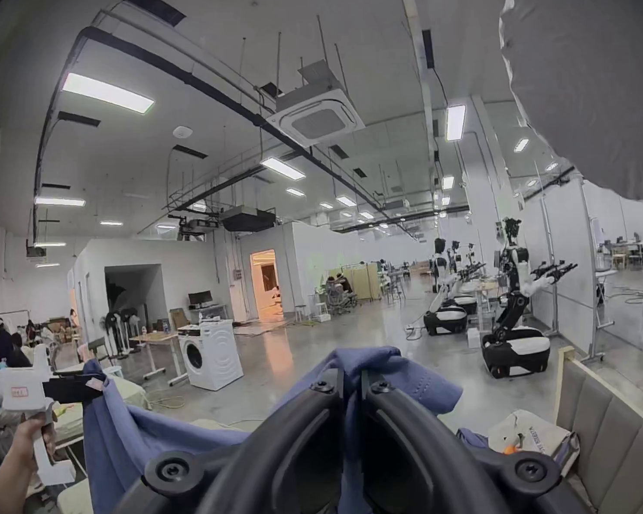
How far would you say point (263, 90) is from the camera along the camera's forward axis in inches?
171.93

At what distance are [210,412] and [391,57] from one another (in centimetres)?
620.7

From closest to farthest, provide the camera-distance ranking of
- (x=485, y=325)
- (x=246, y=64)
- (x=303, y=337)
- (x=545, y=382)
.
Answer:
(x=545, y=382) → (x=485, y=325) → (x=246, y=64) → (x=303, y=337)

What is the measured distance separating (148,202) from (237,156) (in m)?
3.36

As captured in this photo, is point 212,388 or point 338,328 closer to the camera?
point 212,388

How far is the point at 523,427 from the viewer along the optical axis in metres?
0.53

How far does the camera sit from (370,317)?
232.22 inches

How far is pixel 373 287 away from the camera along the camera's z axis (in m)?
7.27

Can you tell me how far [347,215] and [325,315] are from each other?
11.478ft

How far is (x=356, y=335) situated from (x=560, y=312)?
3.57 m

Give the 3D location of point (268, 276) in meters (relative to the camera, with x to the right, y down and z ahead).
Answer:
(-1.761, 0.615, 8.044)

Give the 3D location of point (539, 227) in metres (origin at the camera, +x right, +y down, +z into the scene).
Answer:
(2.856, -0.452, 2.381)

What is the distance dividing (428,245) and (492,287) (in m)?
4.28

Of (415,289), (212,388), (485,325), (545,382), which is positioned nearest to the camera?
(545,382)

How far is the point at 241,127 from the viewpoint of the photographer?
17.844 feet

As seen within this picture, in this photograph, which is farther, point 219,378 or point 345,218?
point 345,218

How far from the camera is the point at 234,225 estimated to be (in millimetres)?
7482

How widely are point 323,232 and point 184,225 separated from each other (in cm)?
449.6

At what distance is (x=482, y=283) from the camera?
3154mm

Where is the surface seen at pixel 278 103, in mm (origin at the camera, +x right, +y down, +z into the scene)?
(-606, -1986, 2808)

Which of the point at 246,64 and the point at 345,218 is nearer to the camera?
the point at 246,64

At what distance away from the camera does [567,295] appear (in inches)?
71.24

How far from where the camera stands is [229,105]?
284.5 cm
